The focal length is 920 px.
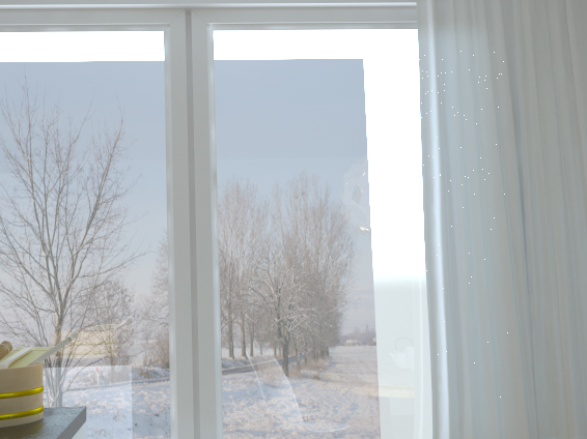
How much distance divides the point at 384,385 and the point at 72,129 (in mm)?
1665

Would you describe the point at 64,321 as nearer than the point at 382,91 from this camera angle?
Yes

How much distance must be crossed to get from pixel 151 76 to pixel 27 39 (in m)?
0.54

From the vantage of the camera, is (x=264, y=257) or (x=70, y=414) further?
(x=264, y=257)

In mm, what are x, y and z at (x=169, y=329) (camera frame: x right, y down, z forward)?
(-503, 447, 3721)

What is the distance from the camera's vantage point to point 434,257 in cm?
376

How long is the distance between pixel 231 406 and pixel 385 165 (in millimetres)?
1187

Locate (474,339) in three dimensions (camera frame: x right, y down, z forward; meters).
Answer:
(0.71, 0.47, 3.68)

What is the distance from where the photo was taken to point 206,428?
12.1ft

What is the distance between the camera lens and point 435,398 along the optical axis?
12.1ft

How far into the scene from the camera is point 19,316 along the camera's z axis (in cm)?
367

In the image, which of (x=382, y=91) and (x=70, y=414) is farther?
(x=382, y=91)

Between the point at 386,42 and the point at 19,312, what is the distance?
6.26 feet

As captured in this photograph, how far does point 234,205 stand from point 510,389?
1.32m

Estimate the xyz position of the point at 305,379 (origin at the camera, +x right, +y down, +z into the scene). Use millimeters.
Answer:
(47, 653, 3784)

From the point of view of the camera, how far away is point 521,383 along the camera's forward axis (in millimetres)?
3644

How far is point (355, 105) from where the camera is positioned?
3.91m

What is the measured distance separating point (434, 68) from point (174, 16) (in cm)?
110

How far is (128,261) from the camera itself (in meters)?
3.74

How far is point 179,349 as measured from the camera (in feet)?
12.1

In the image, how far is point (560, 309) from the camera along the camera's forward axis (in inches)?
148

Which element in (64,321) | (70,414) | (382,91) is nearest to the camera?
(70,414)

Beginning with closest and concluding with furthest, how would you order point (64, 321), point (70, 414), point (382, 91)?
1. point (70, 414)
2. point (64, 321)
3. point (382, 91)
